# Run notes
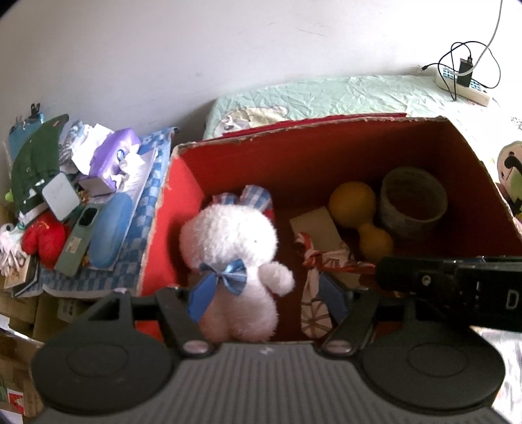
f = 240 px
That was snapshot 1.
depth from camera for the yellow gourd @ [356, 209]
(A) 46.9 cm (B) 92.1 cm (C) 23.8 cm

(C) 23.8 cm

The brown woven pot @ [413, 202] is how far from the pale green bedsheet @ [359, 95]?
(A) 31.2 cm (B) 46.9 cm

(A) 31.2 cm

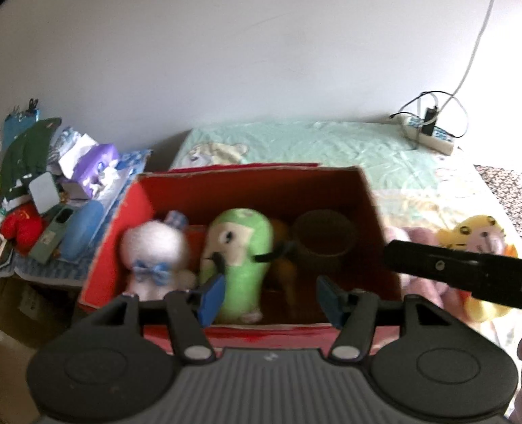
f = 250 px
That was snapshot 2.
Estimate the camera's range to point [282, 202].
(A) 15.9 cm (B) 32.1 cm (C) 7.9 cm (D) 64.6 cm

(B) 32.1 cm

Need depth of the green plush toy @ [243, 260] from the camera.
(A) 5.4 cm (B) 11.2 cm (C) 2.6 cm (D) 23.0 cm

(D) 23.0 cm

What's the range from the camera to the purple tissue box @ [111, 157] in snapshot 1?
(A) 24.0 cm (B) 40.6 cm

(B) 40.6 cm

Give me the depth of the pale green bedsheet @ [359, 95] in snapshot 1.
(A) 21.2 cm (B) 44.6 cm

(B) 44.6 cm

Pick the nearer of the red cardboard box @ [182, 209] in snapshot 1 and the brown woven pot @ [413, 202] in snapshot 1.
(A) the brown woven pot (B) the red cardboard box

(B) the red cardboard box

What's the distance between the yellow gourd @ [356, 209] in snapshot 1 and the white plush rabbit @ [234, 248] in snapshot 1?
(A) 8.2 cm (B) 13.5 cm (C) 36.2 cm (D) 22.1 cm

(B) 13.5 cm

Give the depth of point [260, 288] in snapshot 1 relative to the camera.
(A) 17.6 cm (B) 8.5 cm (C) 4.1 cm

(A) 17.6 cm

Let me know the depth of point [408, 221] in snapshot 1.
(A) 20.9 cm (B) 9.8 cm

(A) 20.9 cm

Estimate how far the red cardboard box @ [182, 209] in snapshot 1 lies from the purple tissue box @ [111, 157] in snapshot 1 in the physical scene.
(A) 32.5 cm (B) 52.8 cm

(A) 32.5 cm

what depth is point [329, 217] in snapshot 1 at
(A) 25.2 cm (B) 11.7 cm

(A) 25.2 cm

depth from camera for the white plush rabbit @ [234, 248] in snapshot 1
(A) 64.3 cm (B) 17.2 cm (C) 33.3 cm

(B) 17.2 cm

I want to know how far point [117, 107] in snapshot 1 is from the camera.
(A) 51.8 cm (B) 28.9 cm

(A) 51.8 cm

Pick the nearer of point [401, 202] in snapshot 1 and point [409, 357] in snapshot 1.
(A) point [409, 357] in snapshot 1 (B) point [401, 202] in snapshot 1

(A) point [409, 357] in snapshot 1

